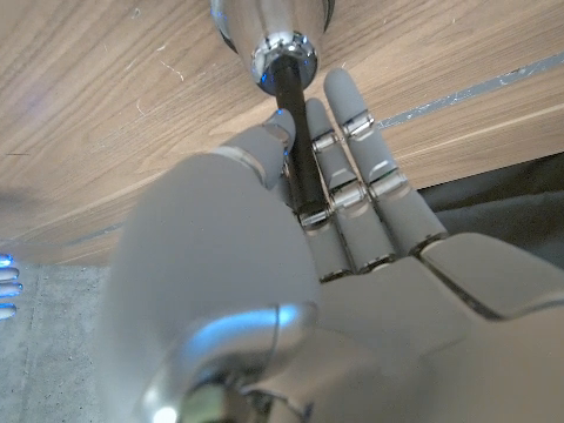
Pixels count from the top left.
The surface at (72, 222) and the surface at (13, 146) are 0.253 m apart.
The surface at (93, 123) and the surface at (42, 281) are 0.751 m apart.
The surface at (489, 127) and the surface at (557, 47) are 0.117 m apart.
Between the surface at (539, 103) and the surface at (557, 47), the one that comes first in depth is the surface at (557, 47).
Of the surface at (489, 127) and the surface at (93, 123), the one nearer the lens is the surface at (93, 123).
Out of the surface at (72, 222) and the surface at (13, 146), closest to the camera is the surface at (13, 146).
